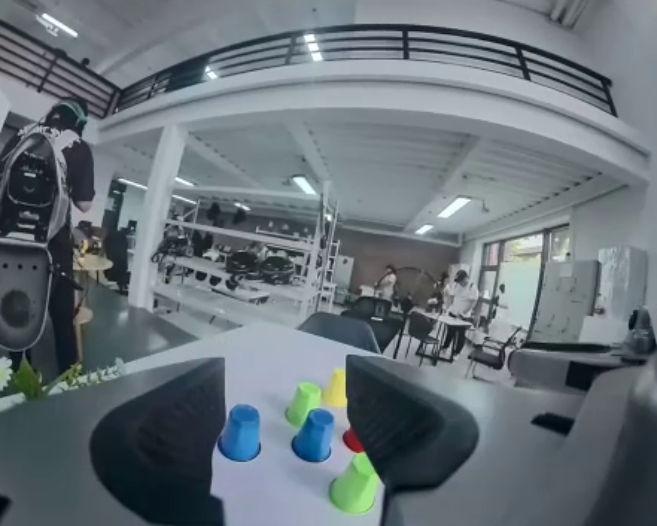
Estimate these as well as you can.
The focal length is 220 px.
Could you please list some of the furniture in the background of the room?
Chairs, tables and metal shelving.
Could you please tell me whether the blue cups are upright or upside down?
The blue cups are upside down.
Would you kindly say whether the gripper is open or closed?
The gripper is open.
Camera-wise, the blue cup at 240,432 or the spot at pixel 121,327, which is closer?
I'd say the blue cup at 240,432.
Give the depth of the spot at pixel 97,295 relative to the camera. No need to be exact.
7 feet from the camera.
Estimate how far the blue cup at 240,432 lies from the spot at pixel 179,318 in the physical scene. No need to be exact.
~11 feet
